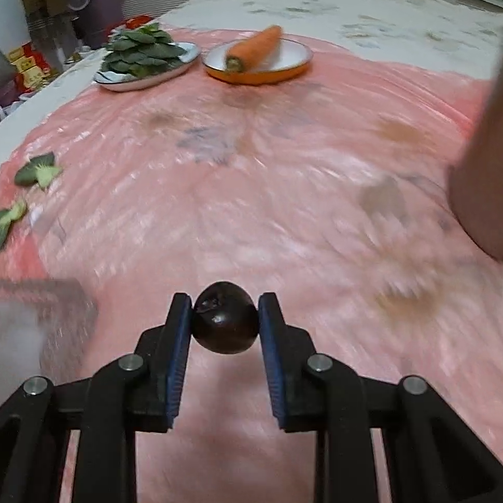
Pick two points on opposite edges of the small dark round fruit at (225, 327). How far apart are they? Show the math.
Actual span: about 2.8 cm
Endpoints: (225, 281), (225, 354)
Apparent span = 354 - 281 = 73 px
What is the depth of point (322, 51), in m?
0.467
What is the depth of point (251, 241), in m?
0.237
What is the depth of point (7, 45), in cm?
132.1
